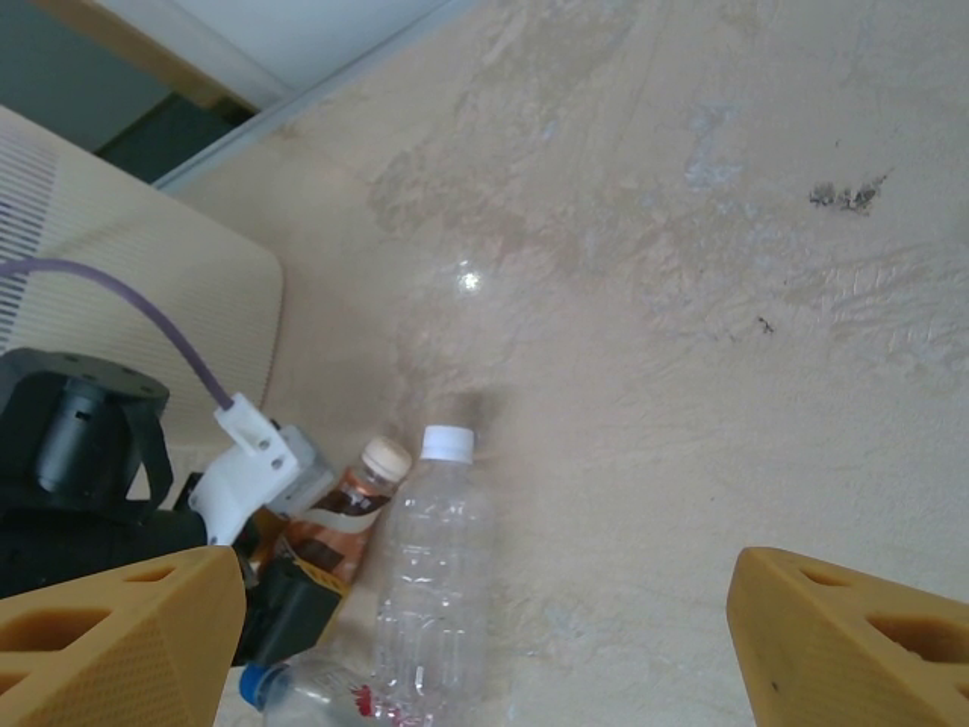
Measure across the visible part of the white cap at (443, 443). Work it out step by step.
Real size ≈ 2.9 cm
Opposite edges: (424, 441), (472, 446)
Size in pixels = sqrt((472 - 424)^2 + (446 - 441)^2) = 48 px
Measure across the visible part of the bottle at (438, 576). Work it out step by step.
Real size ≈ 6.1 cm
Opposite edges: (387, 572), (488, 581)
Size in pixels = sqrt((488 - 387)^2 + (581 - 572)^2) = 101 px
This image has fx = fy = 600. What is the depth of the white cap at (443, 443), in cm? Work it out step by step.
Distance from the camera = focal length * real size / size in pixels = 600 * 2.9 / 48 = 36.2 cm
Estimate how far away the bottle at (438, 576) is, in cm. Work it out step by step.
Distance from the camera = focal length * real size / size in pixels = 600 * 6.1 / 101 = 36.2 cm
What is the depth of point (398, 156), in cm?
50.7
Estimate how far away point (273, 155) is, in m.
0.631
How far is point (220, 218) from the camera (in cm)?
66.6
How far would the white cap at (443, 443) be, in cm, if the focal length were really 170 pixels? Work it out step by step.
Distance from the camera = focal length * real size / size in pixels = 170 * 2.9 / 48 = 10.3 cm
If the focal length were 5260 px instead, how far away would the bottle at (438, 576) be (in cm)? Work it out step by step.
Distance from the camera = focal length * real size / size in pixels = 5260 * 6.1 / 101 = 317.7 cm
